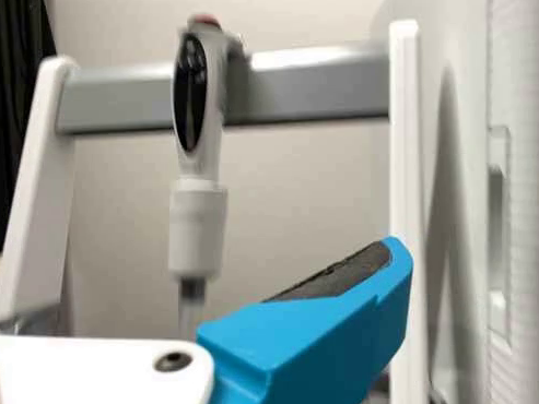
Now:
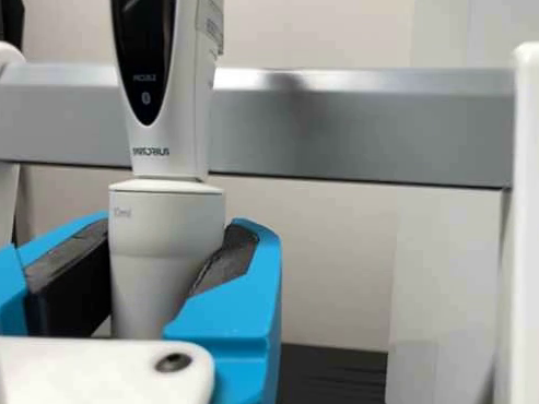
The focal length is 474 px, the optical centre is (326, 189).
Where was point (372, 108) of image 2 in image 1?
[304, 72]
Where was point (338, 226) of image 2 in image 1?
[338, 234]
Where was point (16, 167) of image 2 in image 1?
[76, 139]
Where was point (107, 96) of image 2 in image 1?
[137, 83]
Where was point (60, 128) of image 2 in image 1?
[107, 106]
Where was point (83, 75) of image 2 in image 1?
[121, 72]
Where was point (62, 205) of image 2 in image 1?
[94, 235]
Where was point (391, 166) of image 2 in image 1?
[318, 107]
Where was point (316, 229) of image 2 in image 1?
[318, 239]
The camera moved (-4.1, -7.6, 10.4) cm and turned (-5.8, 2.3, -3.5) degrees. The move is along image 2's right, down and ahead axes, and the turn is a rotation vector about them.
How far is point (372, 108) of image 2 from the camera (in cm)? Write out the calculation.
Match in image 1: (304, 72)
Lens distortion: small
With the camera's turn undone = (304, 72) rotated by (5.8, -2.3, 3.5) degrees = (293, 18)
Disparity in y = 18 - 108 = -90 px
Pixels from centre = 18 - 189 = -171 px
Depth = (focal length × move down - pixels from centre × move ahead) / disparity = (474 × (-7.6) - (-171) × 10.4) / (-90) = (-3602.4 - (-1778.4)) / (-90) = -1824 / (-90) = 20.3 cm
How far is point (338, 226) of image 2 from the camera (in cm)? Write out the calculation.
Match in image 1: (338, 234)
Lens distortion: small
With the camera's turn undone = (338, 234) rotated by (5.8, -2.3, 3.5) degrees = (318, 186)
Disparity in y = 186 - 226 = -40 px
Pixels from centre = 186 - 189 = -3 px
Depth = (focal length × move down - pixels from centre × move ahead) / disparity = (474 × (-7.6) - (-3) × 10.4) / (-40) = (-3602.4 - (-31.2)) / (-40) = -3571.2 / (-40) = 89.3 cm
